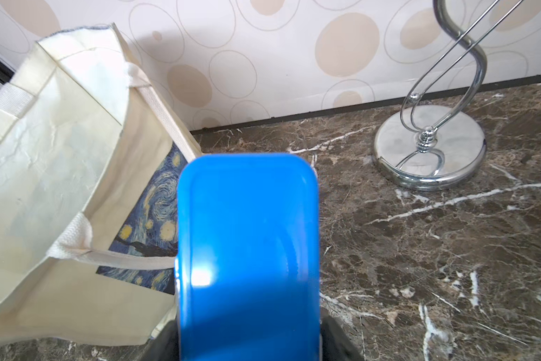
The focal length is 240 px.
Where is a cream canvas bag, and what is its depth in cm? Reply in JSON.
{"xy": [77, 143], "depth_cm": 39.4}
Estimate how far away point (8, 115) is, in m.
0.323
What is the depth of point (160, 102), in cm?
27.3
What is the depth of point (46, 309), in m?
0.222
